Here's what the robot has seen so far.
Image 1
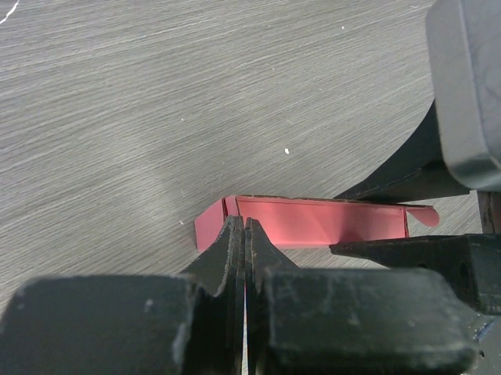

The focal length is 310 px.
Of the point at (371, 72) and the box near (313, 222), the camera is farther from the point at (371, 72).
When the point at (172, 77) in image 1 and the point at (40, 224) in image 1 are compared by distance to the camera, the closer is the point at (40, 224) in image 1.
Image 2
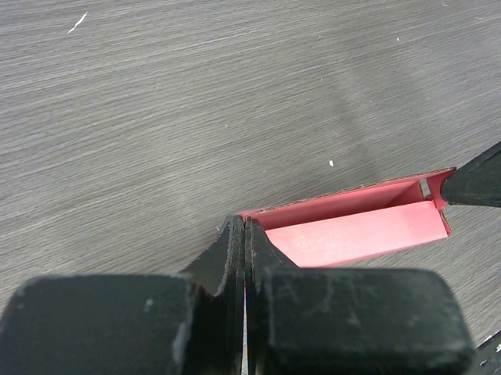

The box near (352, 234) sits 164 millimeters from the camera.
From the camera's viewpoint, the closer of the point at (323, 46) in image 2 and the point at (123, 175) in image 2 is the point at (123, 175) in image 2.
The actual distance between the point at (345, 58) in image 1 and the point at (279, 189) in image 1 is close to 174 millimeters.
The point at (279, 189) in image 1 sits 269 millimeters from the camera.
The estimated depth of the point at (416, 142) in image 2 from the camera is 295 millimeters.
